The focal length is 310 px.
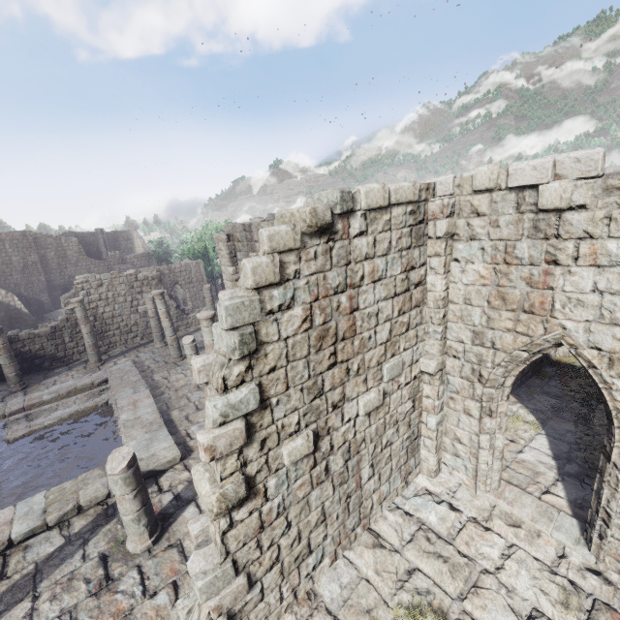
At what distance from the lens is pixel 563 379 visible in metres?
11.4

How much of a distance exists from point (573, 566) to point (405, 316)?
209 inches

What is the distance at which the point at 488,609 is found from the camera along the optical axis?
202 inches

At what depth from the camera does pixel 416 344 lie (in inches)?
262

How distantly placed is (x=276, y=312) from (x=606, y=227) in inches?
189

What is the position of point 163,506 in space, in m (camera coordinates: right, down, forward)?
(-3.74, 5.00, 7.89)

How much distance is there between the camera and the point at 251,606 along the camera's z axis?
4.92 metres

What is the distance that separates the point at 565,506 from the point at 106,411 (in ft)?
51.3

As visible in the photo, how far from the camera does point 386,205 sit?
5320 millimetres

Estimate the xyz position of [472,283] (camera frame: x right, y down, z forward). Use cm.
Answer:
(315, -52, 601)

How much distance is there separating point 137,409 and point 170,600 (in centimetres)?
756

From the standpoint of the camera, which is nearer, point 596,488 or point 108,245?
point 596,488

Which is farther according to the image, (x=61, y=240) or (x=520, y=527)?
(x=61, y=240)

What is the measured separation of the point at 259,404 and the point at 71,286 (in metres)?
51.7

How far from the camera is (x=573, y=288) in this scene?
481cm

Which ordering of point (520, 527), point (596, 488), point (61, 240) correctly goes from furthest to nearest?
1. point (61, 240)
2. point (520, 527)
3. point (596, 488)

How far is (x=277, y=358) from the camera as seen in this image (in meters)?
4.57

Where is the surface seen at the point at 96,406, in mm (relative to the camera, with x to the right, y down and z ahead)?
(-9496, 4285, 13781)

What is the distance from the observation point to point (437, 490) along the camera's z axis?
731 cm

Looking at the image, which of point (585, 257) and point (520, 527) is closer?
point (585, 257)

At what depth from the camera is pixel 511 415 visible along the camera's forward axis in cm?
949

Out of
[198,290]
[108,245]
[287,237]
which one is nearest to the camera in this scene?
[287,237]

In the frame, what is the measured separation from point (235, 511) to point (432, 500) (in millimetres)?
4873
